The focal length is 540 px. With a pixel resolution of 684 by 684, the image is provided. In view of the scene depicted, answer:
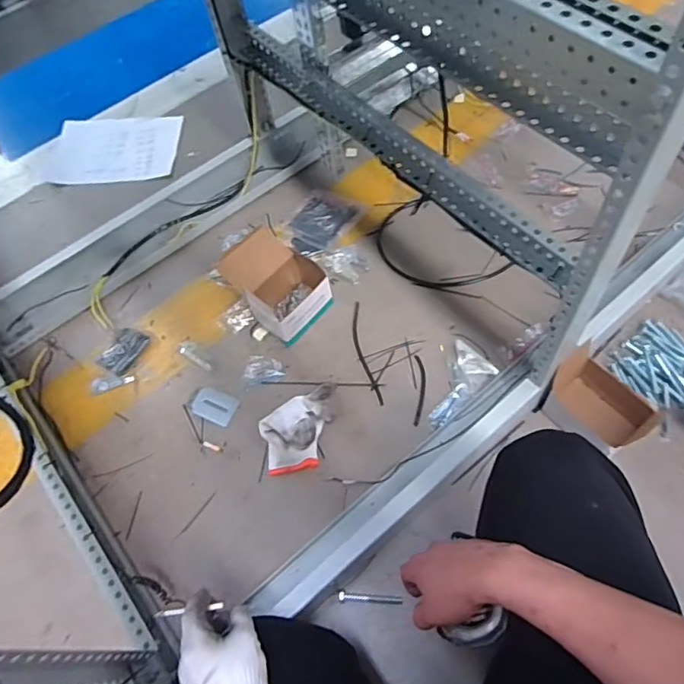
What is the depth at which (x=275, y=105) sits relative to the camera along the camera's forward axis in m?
1.16

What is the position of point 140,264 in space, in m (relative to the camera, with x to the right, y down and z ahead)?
(-0.404, -0.155, 1.125)

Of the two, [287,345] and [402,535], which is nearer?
[402,535]

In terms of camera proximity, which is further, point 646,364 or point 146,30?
point 146,30

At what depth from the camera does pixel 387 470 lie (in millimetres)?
862

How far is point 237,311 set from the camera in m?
1.04

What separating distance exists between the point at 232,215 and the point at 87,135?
1.568ft

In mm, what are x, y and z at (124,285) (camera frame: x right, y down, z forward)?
(-428, -110, 1105)

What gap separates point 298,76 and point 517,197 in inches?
20.16

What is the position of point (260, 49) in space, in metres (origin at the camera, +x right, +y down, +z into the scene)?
(-0.143, -0.523, 0.999)

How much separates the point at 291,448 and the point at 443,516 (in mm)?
269

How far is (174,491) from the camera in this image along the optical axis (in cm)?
89.9

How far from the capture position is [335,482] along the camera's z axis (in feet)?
2.85

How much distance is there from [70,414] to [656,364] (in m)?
1.03

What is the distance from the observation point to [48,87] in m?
1.48

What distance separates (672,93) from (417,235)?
0.72 metres

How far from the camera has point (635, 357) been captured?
0.93 meters

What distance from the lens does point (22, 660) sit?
472 mm

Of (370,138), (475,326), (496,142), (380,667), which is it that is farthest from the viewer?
(496,142)

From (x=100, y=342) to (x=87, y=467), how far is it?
0.25m

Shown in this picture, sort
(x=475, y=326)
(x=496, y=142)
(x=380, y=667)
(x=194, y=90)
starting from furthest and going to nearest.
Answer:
(x=194, y=90), (x=496, y=142), (x=475, y=326), (x=380, y=667)

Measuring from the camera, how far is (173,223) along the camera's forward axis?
115.8 centimetres

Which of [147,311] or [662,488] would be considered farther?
[147,311]
